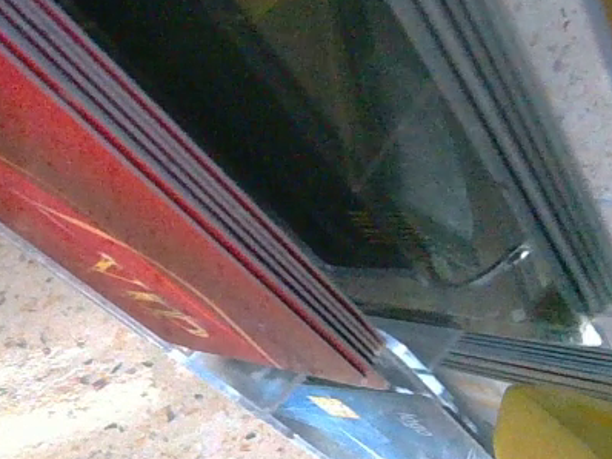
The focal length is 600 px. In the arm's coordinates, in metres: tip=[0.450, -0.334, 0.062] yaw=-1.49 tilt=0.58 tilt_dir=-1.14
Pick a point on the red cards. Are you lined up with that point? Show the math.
Red cards: pixel (94, 208)
Going straight down, the gripper lands at: (174, 342)
Offset right in the image ≈ -0.018 m
Offset up in the image ≈ 0.034 m
Image right, in the arm's axes = (cos(yaw), sin(yaw)) = (cos(-1.49), sin(-1.49)) = (0.081, -0.997)
Image up, in the arm's axes = (-sin(yaw), cos(yaw)) = (0.997, 0.081)
Move = offset right * image right + offset up * image up = -0.018 * (0.081, -0.997) + 0.034 * (0.997, 0.081) = (0.032, 0.021) m
New position = tip + move = (0.450, -0.334) + (0.032, 0.021) = (0.482, -0.313) m
Distance to move = sqrt(0.032^2 + 0.021^2) = 0.038 m
Lined up (within 0.02 m)? 0.038 >= 0.02, so no
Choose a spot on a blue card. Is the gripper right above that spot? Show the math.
Blue card: pixel (386, 432)
Going straight down, the gripper lands at: (174, 342)
Offset right in the image ≈ 0.046 m
Offset up in the image ≈ -0.031 m
Image right, in the arm's axes = (cos(yaw), sin(yaw)) = (cos(-1.49), sin(-1.49)) = (0.081, -0.997)
Image up, in the arm's axes = (-sin(yaw), cos(yaw)) = (0.997, 0.081)
Move = offset right * image right + offset up * image up = 0.046 * (0.081, -0.997) + (-0.031) * (0.997, 0.081) = (-0.027, -0.048) m
New position = tip + move = (0.450, -0.334) + (-0.027, -0.048) = (0.423, -0.382) m
Distance to move = sqrt((-0.027)^2 + (-0.048)^2) = 0.055 m
Lined up (within 0.02 m)? 0.055 >= 0.02, so no
